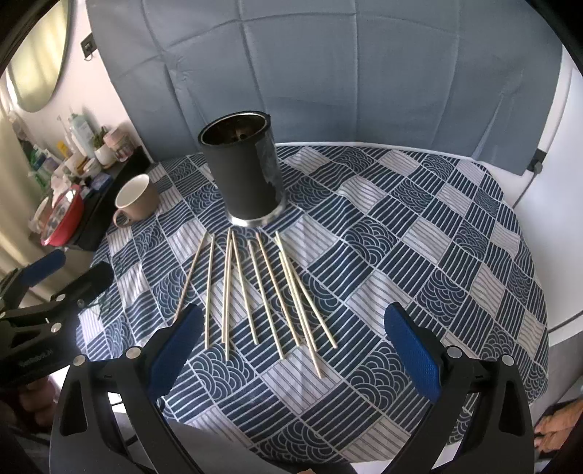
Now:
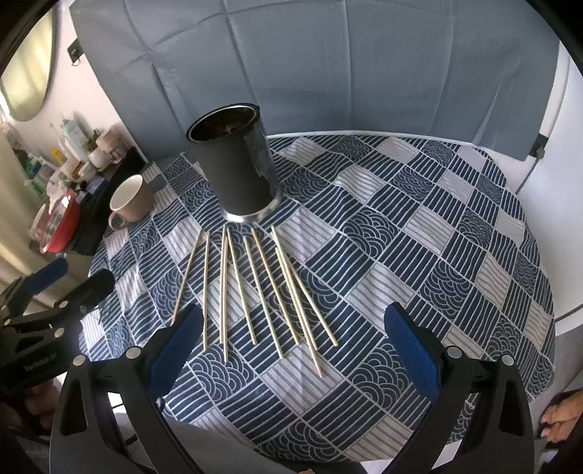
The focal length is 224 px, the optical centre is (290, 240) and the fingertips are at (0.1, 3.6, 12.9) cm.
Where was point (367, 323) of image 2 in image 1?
[366, 326]
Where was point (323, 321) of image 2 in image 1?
[323, 324]
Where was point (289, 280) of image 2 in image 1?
[291, 284]
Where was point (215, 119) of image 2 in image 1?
[226, 124]
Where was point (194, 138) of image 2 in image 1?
[205, 141]
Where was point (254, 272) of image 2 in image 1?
[258, 275]
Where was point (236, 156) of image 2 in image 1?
[246, 162]
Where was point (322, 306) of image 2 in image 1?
[323, 310]
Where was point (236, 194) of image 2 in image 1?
[243, 199]
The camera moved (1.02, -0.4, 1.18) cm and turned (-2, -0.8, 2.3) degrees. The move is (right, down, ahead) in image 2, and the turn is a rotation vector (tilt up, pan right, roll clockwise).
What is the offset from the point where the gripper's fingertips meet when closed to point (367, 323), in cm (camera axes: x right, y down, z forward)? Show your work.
Same point in image 1: (366, 326)
Lens distortion: small
Corrected for the turn = (366, 326) rotated by (2, 0.8, -2.3) degrees = (372, 314)
Disparity in y = 314 - 323 = -9 px, too small to triangulate
Depth by eye ~ 25.8 cm
Right of the camera ~ 9.7 cm
Down from the camera ~ 10.4 cm
From the fingertips = (right, down, depth) - fingertips = (9.7, 10.4, 25.8) - (0.1, 3.6, 12.9) = (9.6, 6.8, 12.9) cm
Would closing now pinch that exact spot? no
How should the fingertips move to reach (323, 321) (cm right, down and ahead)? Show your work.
Same point in image 1: (323, 324)
Lens distortion: small
Corrected for the turn = (323, 324) rotated by (2, 0.8, -2.3) degrees = (329, 314)
Disparity in y = 314 - 321 = -7 px, too small to triangulate
Depth by eye ~ 26.0 cm
Right of the camera ~ 4.0 cm
Down from the camera ~ 9.9 cm
From the fingertips = (right, down, depth) - fingertips = (4.0, 9.9, 26.0) - (0.1, 3.6, 12.9) = (3.9, 6.3, 13.1) cm
Would closing now pinch that exact spot? no
